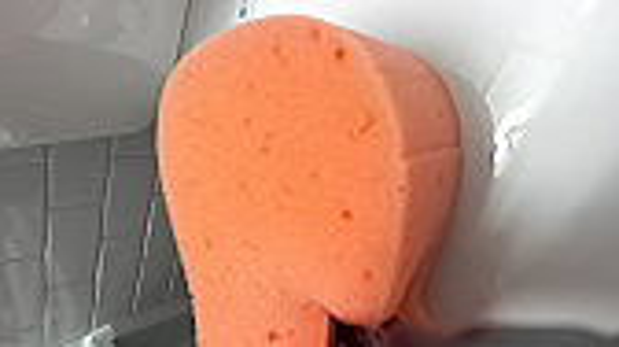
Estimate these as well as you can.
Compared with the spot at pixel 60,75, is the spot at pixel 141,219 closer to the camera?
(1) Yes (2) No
2
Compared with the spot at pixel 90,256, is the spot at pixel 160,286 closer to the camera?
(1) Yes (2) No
2
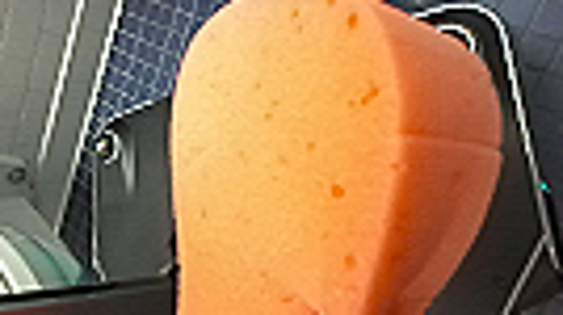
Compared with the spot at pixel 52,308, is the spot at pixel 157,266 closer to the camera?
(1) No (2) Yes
1
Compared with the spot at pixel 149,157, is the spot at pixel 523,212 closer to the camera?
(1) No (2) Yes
2
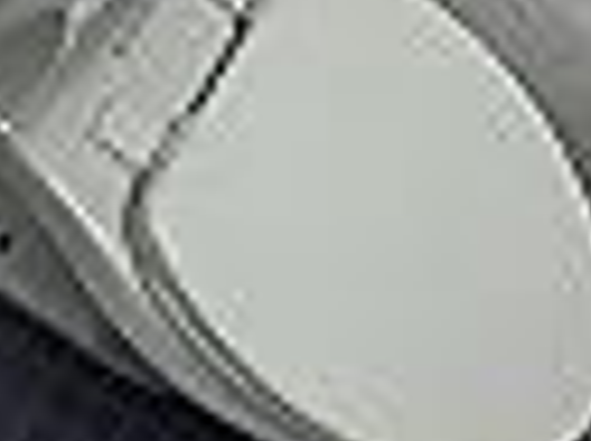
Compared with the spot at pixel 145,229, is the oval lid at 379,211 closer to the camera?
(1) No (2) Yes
1
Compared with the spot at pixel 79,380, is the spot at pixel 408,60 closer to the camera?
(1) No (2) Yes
2
